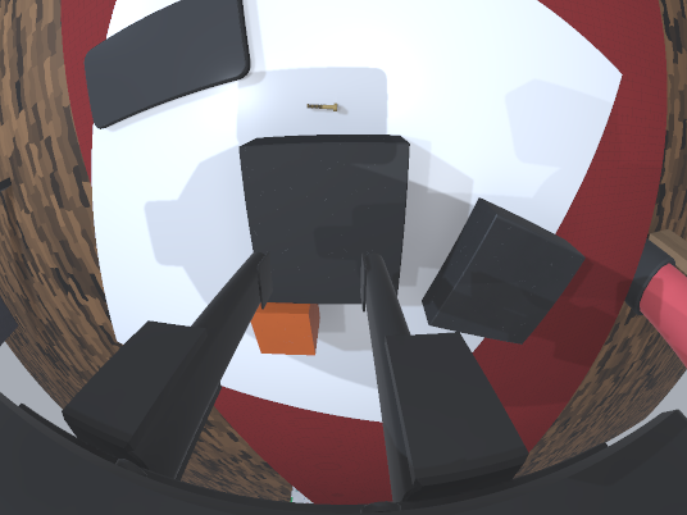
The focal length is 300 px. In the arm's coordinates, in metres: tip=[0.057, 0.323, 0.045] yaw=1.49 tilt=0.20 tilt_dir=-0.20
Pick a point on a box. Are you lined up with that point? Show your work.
Box: at (326, 210)
Going straight down, the gripper lands at: (324, 228)
Offset right in the picture ≈ 0.001 m
Offset up in the picture ≈ 0.011 m
Picture right, in the arm's axes = (cos(yaw), sin(yaw)) = (cos(1.49), sin(1.49)) = (0.081, 0.997)
Picture up, in the arm's axes = (-sin(yaw), cos(yaw)) = (-0.997, 0.081)
Move = offset right × picture right + offset up × picture up = 0.001 × (0.081, 0.997) + 0.011 × (-0.997, 0.081) = (-0.011, 0.002) m
Goal = tip + move = (0.057, 0.323) + (-0.011, 0.002) = (0.046, 0.325) m
Distance to move = √((-0.011)² + 0.002²) = 0.011 m
Lined up (within 0.02 m)? 0.011 < 0.02, so yes
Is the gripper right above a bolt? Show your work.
Bolt: at (322, 106)
Going straight down, the gripper lands at: (324, 228)
Offset right in the picture ≈ -0.004 m
Offset up in the picture ≈ 0.069 m
Picture right, in the arm's axes = (cos(yaw), sin(yaw)) = (cos(1.49), sin(1.49)) = (0.081, 0.997)
Picture up, in the arm's axes = (-sin(yaw), cos(yaw)) = (-0.997, 0.081)
Move = offset right × picture right + offset up × picture up = -0.004 × (0.081, 0.997) + 0.069 × (-0.997, 0.081) = (-0.069, 0.002) m
Goal = tip + move = (0.057, 0.323) + (-0.069, 0.002) = (-0.012, 0.325) m
Distance to move = √((-0.069)² + 0.002²) = 0.069 m
Lined up (within 0.02 m)? 0.069 ≥ 0.02, so no
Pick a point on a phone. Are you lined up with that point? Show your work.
Phone: at (169, 55)
Going straight down, the gripper lands at: (324, 228)
Offset right in the picture ≈ -0.109 m
Offset up in the picture ≈ 0.116 m
Picture right, in the arm's axes = (cos(yaw), sin(yaw)) = (cos(1.49), sin(1.49)) = (0.081, 0.997)
Picture up, in the arm's axes = (-sin(yaw), cos(yaw)) = (-0.997, 0.081)
Move = offset right × picture right + offset up × picture up = -0.109 × (0.081, 0.997) + 0.116 × (-0.997, 0.081) = (-0.124, -0.099) m
Goal = tip + move = (0.057, 0.323) + (-0.124, -0.099) = (-0.067, 0.224) m
Distance to move = √((-0.124)² + (-0.099)²) = 0.159 m
Lined up (within 0.02 m)? 0.159 ≥ 0.02, so no
